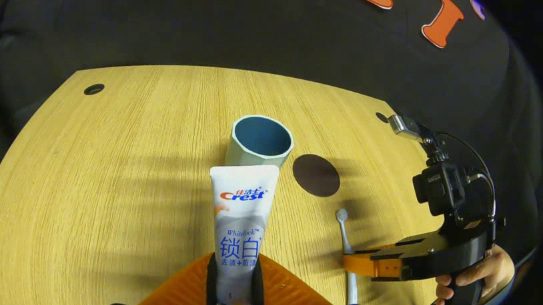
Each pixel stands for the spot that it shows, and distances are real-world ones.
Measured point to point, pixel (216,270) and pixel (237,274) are 0.6 inches apart.
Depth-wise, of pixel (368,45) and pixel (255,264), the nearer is pixel (255,264).
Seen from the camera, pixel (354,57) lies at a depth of 22.8 inches.
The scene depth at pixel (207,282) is 3.8 inches.
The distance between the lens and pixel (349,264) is 9.4 inches.
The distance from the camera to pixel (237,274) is 4.5 inches.
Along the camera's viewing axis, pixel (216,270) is 4.4 inches out.
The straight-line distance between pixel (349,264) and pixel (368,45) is 25.6 inches.
